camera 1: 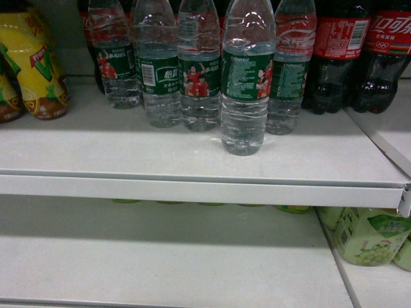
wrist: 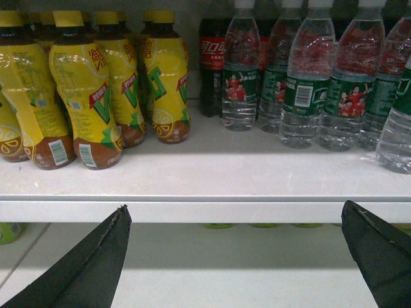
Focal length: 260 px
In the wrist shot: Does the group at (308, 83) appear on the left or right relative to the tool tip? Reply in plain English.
Relative to the end effector, the group at (308, 83) falls on the right.
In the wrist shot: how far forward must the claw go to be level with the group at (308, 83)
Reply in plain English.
Measured along the approach axis, the fingertips are short of the group at (308, 83) by 308 mm.
